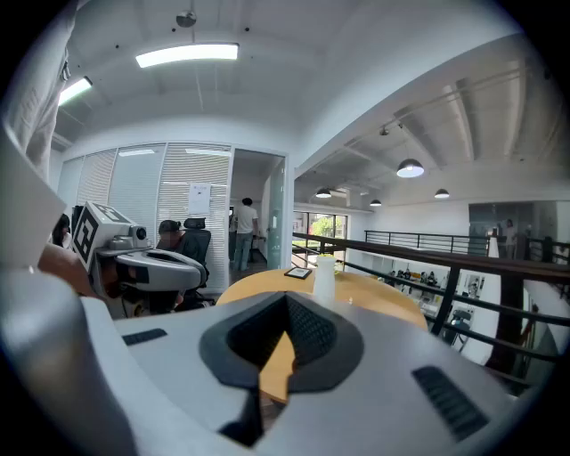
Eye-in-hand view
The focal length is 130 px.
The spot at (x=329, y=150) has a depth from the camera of 60.2 in.
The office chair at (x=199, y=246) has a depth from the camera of 52.2 in.
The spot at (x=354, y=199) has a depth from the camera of 170.4 in.
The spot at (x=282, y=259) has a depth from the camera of 84.8 in.
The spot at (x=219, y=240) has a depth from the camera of 69.9 in.
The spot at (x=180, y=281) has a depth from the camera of 4.3 in.
